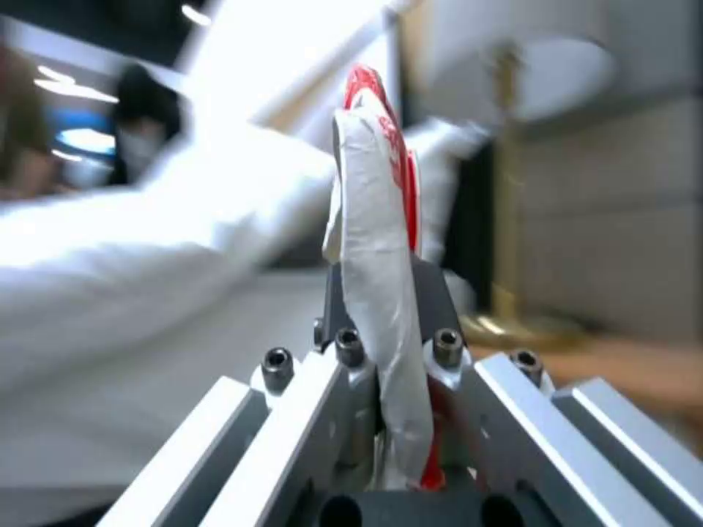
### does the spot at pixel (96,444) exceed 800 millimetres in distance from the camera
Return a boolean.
false

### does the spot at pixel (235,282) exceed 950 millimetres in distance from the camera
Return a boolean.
false

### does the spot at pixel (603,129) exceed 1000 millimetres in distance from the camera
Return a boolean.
false

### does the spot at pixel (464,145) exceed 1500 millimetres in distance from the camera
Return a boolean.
false

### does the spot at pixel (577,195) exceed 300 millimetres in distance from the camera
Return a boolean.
true

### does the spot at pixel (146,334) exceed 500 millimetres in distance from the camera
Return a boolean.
false

